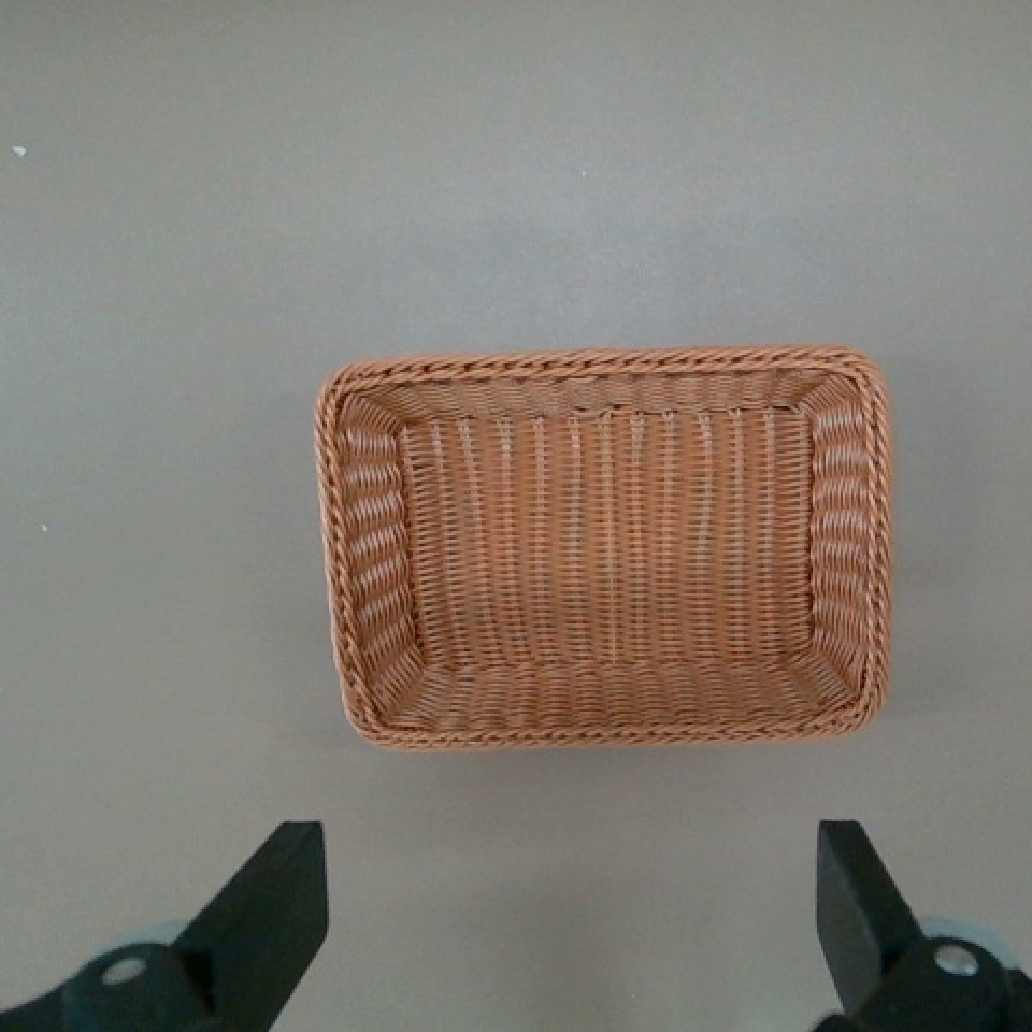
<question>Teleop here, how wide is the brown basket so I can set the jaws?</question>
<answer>Around 23.9 cm.</answer>
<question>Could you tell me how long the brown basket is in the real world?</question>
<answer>Around 33.9 cm.</answer>
